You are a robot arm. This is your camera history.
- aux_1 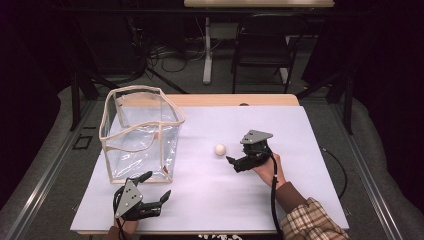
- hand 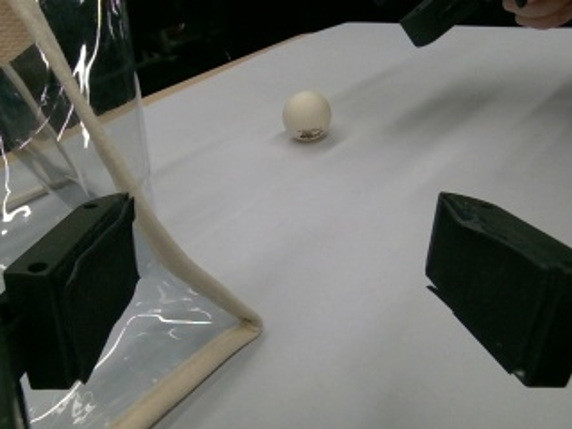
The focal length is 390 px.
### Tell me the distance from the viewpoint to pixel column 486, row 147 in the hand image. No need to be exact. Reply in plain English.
The picture puts pixel column 486, row 147 in the hand image at a depth of 299 mm.

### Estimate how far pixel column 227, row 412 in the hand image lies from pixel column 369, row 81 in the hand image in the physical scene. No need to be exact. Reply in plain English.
A string stretched from pixel column 369, row 81 in the hand image to pixel column 227, row 412 in the hand image would measure 384 mm.

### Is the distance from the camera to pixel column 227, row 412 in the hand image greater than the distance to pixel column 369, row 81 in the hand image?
no

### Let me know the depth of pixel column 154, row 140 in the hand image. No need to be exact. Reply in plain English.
From the lens, pixel column 154, row 140 in the hand image is about 375 mm away.

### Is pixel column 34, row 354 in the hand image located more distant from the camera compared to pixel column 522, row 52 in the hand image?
no

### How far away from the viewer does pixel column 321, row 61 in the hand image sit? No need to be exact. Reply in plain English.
Along the camera's viewing axis, pixel column 321, row 61 in the hand image is 522 mm out.

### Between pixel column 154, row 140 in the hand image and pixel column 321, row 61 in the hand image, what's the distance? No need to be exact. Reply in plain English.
Taking depth into account, pixel column 154, row 140 in the hand image and pixel column 321, row 61 in the hand image are 264 mm apart.

